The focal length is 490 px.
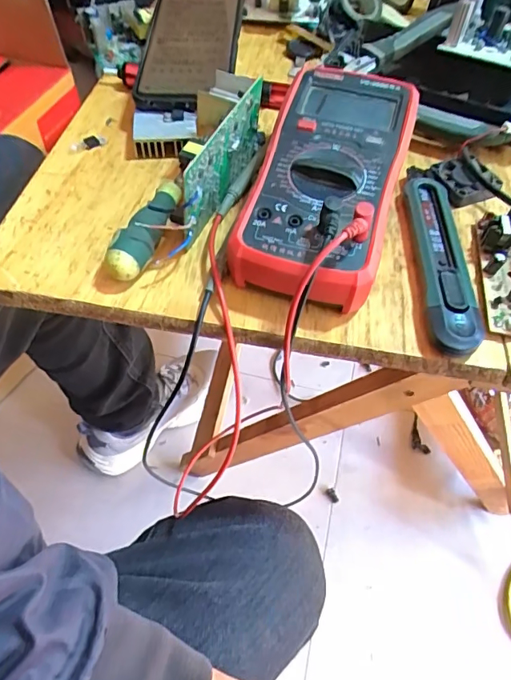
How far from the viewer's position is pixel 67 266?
1.024 ft

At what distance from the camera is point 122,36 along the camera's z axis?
465 mm

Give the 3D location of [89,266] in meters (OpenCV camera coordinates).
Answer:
(-0.106, -0.047, 0.313)

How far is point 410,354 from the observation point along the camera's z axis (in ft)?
0.936

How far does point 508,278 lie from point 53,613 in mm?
326

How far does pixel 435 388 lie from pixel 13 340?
0.395m

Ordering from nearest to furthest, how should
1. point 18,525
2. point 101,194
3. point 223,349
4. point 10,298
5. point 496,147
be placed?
point 18,525, point 10,298, point 101,194, point 496,147, point 223,349

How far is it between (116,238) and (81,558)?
18.6 cm

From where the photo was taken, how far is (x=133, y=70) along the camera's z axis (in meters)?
0.412

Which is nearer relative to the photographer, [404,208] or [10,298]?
[10,298]

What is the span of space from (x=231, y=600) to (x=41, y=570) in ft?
0.498

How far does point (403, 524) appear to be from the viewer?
762 mm

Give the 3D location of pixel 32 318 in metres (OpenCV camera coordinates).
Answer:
(-0.203, -0.019, 0.447)

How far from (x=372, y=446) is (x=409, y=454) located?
6.4 cm

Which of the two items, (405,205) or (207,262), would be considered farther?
(405,205)

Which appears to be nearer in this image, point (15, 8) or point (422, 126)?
point (422, 126)

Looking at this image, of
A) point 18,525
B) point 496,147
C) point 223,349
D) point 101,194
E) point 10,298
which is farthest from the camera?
point 223,349

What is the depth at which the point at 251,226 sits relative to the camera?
0.289 m

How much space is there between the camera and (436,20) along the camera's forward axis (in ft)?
1.311

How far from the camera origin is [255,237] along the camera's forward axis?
286mm

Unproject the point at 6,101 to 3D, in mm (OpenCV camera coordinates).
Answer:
(-505, -485, 997)

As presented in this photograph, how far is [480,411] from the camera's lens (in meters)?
0.857

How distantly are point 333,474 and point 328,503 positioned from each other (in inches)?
1.87
